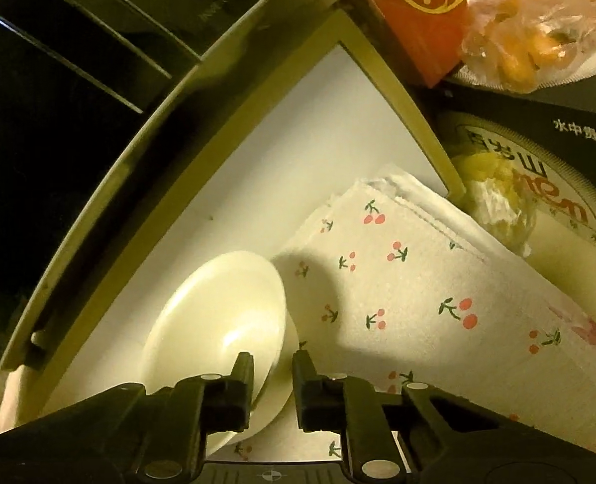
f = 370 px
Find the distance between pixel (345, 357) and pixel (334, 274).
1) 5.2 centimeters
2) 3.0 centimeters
1
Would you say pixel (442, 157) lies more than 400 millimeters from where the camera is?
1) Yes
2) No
2
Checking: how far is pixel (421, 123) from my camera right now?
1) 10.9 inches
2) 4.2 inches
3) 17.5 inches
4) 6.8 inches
1
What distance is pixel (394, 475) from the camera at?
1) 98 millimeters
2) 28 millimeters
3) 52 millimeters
3
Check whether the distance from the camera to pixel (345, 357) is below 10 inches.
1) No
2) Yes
2
